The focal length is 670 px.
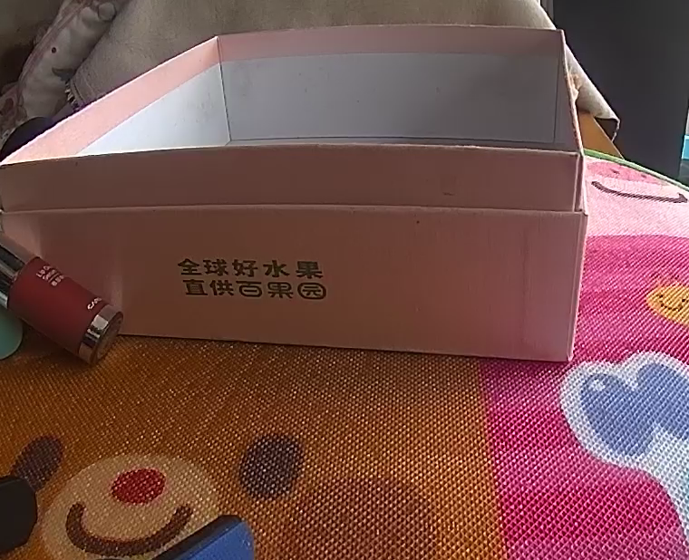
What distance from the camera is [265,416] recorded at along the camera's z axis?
0.196 metres

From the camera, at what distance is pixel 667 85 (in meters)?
0.977

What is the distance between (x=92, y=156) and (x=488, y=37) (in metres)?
0.220

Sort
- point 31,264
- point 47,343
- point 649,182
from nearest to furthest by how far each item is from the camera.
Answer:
point 31,264, point 47,343, point 649,182

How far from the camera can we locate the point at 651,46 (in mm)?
937

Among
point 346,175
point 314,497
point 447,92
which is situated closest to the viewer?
point 314,497

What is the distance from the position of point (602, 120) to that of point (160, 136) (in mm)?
299

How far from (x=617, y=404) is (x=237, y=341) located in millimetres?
125

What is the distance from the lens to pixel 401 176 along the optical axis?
7.29 inches

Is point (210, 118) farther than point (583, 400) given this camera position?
Yes

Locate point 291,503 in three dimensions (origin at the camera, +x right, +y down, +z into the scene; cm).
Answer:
(-1.5, 5.6, 16.5)

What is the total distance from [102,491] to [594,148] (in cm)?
33.1

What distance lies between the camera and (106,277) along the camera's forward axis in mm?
231

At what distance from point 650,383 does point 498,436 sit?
5.2 centimetres

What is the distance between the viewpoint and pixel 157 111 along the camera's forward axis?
32.1cm

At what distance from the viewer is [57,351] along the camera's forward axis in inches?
9.39

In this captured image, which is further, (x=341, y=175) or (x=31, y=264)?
(x=31, y=264)

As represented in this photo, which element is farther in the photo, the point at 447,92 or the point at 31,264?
the point at 447,92

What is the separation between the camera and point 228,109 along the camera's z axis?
38.9 centimetres

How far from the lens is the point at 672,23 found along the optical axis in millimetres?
915

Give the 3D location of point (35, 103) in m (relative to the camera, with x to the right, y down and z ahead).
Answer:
(-0.280, -0.162, 0.550)

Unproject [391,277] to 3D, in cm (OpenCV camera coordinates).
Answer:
(1.4, -0.1, 20.1)

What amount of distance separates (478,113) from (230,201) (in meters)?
0.199
